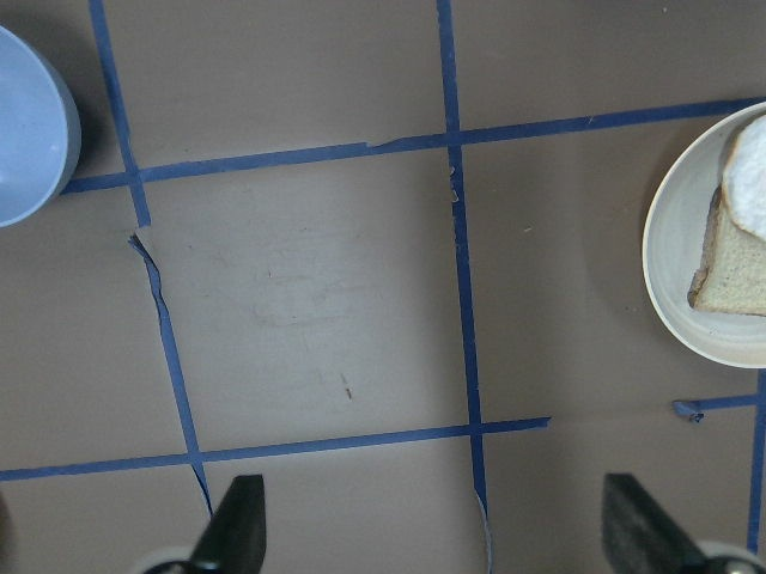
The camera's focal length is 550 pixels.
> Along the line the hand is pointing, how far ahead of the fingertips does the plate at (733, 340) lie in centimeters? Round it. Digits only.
28
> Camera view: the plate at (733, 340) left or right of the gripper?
right
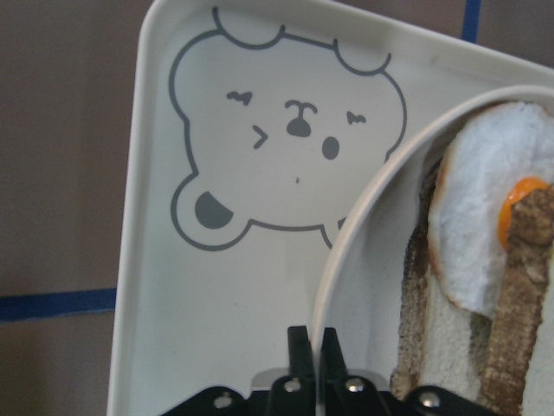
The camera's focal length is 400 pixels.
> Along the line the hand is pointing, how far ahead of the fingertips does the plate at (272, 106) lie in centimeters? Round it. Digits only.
3
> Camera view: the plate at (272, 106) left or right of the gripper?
left
